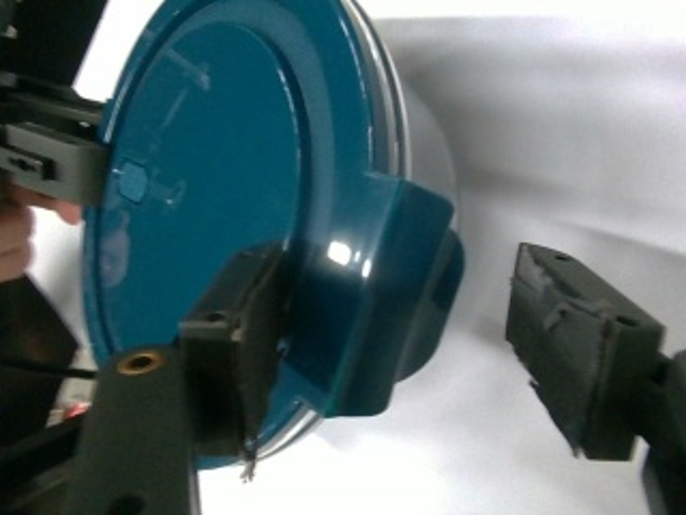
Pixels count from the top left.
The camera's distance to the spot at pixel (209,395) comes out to 72 mm.
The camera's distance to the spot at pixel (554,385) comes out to 78 mm.
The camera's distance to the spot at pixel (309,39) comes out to 106 mm.
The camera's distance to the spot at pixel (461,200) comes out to 162 mm.
